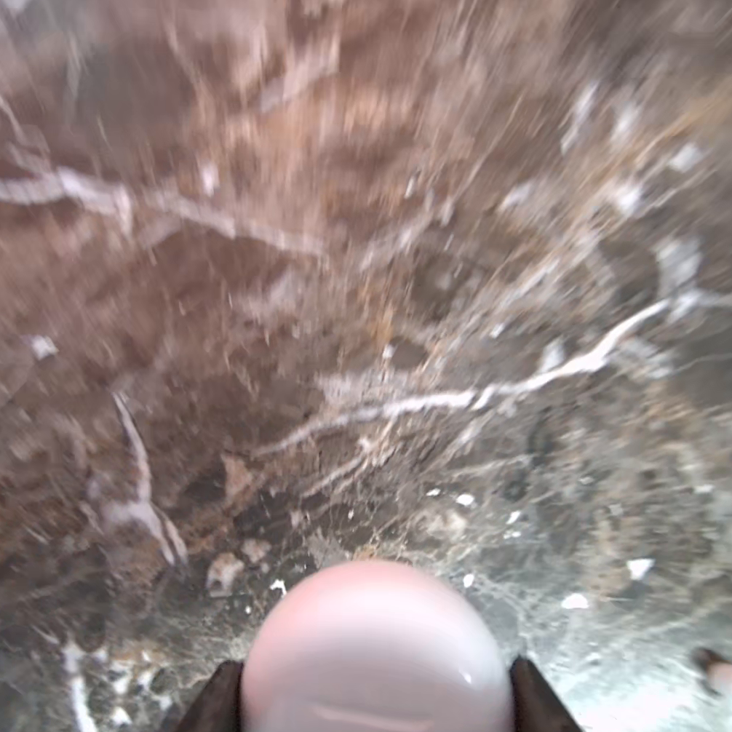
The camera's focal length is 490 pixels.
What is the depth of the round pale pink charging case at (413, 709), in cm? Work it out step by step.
Physical size ≈ 4.6 cm
Edges: (242, 709), (512, 709)
Size in pixels = 512 - 242 = 270 px
Distance = focal length × physical size / size in pixels = 490 × 4.6 / 270 = 8.3 cm
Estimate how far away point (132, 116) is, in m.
0.23
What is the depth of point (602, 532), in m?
0.19
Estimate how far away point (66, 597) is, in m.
0.20
